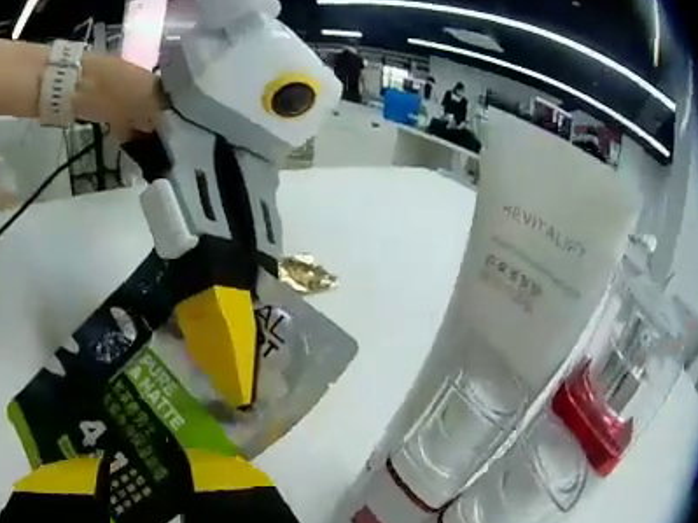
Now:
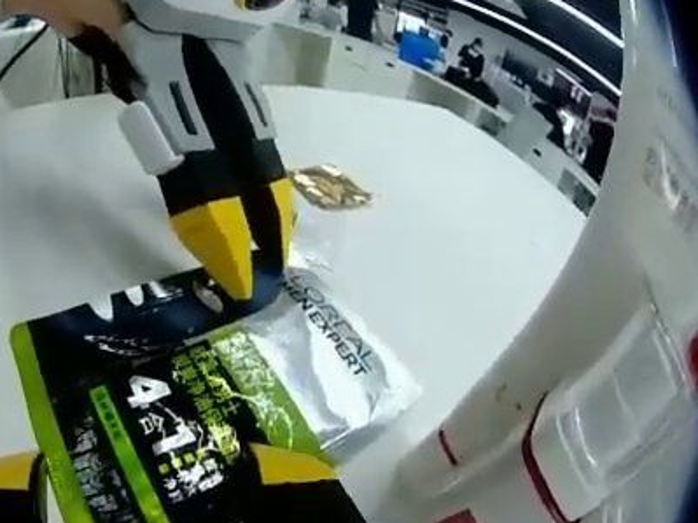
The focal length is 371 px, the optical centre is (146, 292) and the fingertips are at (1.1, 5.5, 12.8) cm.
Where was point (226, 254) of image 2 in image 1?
[226, 343]
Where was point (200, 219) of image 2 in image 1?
[204, 305]
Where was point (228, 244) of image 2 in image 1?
[229, 332]
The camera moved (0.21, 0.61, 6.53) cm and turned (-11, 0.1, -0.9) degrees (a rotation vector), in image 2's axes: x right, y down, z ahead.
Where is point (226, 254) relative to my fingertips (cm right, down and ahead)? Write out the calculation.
Same point in image 1: (226, 343)
Lens distortion: too large to triangulate
Depth by eye ≈ 15.5 cm
Right of the camera = (x - centre x) · depth / focal length = (226 - 146) · 15.5 / 371 = 3.3 cm
Down from the camera = (y - centre y) · depth / focal length = (254 - 292) · 15.5 / 371 = -1.6 cm
From the fingertips = (right, down, depth) - fingertips = (3.3, -1.6, 15.5) - (1.1, 5.5, 12.8) = (2.2, -7.1, 2.7) cm
Between the fingers? no
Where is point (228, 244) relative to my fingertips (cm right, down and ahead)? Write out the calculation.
Same point in image 1: (229, 332)
Lens distortion: too large to triangulate
Depth by eye ≈ 15.2 cm
Right of the camera = (x - centre x) · depth / focal length = (228 - 146) · 15.2 / 371 = 3.4 cm
Down from the camera = (y - centre y) · depth / focal length = (244 - 292) · 15.2 / 371 = -2.0 cm
From the fingertips = (right, down, depth) - fingertips = (3.4, -2.0, 15.2) - (1.1, 5.5, 12.8) = (2.3, -7.5, 2.4) cm
Between the fingers? no
